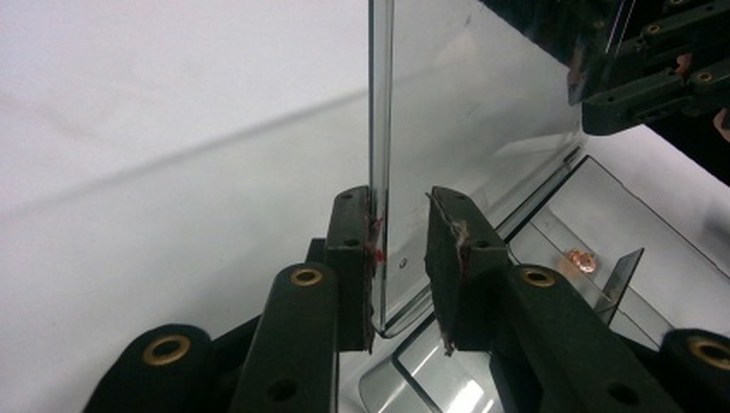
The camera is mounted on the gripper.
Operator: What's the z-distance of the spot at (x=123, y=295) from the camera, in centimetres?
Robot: 13.6 centimetres
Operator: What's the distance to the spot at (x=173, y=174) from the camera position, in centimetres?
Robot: 17.2 centimetres
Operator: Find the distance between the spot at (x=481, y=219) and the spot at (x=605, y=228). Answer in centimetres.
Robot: 18.5 centimetres
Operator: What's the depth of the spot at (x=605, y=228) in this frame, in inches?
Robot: 9.0 inches
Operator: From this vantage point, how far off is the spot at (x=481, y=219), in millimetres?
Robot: 87 millimetres
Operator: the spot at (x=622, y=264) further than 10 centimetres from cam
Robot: yes
